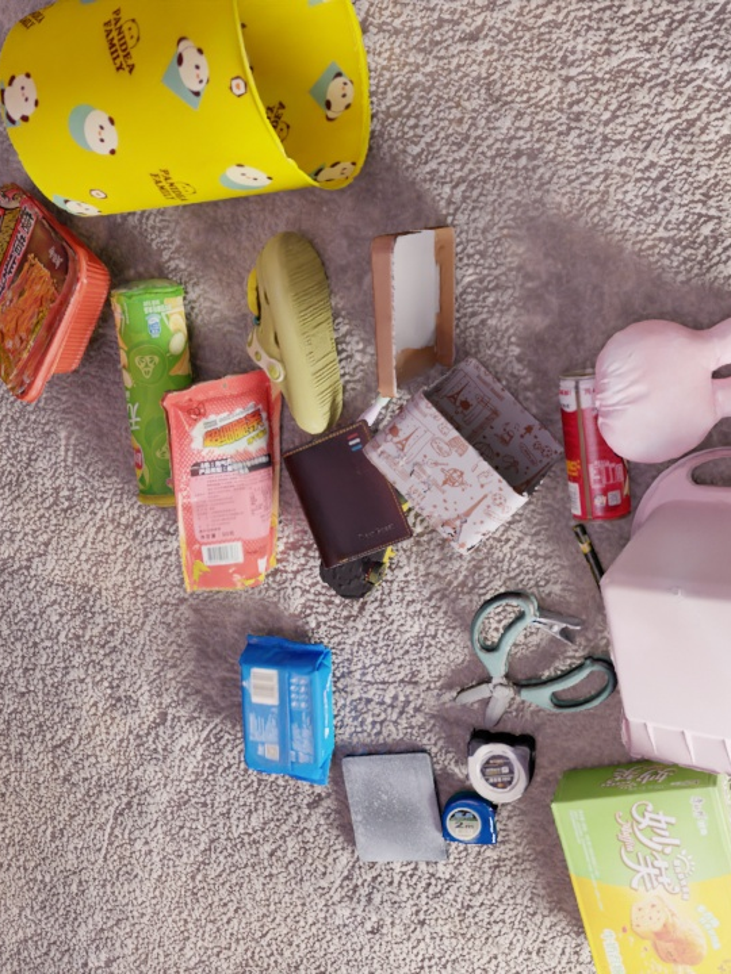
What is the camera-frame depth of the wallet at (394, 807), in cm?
128.4
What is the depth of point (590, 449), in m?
1.080
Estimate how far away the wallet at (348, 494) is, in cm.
117.3
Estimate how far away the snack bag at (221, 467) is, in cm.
120.9
